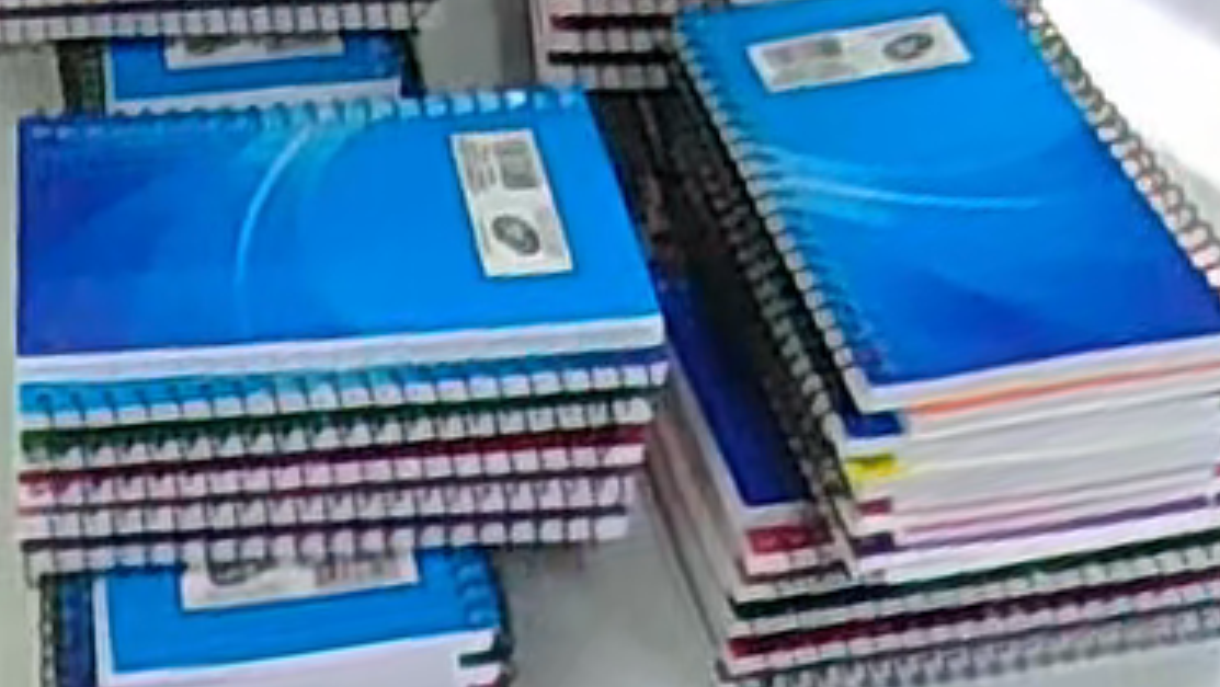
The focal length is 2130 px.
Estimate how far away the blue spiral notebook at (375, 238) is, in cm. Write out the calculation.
Opposite edges: (17, 254), (631, 218)
True size ≈ 13.2 cm
Size in pixels = √((631 - 17)² + (254 - 218)²) = 615 px
Distance = focal length · true size / size in pixels = 2130 · 13.2 / 615 = 45.7 cm
